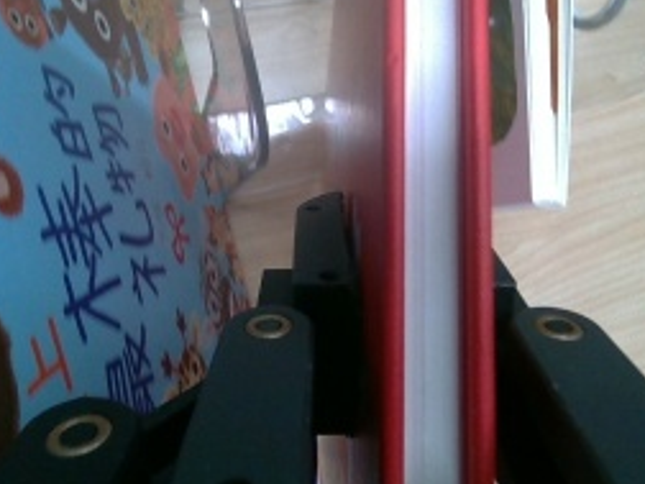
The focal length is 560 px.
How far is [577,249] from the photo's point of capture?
368 mm

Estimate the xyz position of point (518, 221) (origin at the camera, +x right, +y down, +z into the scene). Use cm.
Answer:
(12.5, -1.3, 35.4)

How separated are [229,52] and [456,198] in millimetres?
261

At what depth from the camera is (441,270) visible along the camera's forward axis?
67mm

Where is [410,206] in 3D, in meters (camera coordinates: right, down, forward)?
(0.011, -0.004, 0.068)

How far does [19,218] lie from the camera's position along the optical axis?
11.8 cm

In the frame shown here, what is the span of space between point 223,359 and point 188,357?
13.4 cm

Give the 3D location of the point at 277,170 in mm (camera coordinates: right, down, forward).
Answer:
(-25, -40, 308)

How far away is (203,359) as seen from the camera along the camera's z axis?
0.21 metres

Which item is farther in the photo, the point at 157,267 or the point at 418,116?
the point at 157,267

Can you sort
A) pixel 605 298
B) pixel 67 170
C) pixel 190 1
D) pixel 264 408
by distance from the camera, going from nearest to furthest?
pixel 264 408 → pixel 67 170 → pixel 190 1 → pixel 605 298

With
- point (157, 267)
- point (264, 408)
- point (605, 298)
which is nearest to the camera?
point (264, 408)

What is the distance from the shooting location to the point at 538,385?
67mm

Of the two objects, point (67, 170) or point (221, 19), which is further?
point (221, 19)

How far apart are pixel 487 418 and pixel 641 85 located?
0.40 meters

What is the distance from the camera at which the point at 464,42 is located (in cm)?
6.9

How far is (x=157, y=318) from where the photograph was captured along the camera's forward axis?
177 millimetres

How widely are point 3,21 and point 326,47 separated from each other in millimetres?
213

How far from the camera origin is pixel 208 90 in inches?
11.67

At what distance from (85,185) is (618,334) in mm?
358

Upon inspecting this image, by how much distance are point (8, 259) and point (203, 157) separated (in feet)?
0.54

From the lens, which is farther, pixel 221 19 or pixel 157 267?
pixel 221 19

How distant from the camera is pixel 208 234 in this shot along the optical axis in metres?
0.25
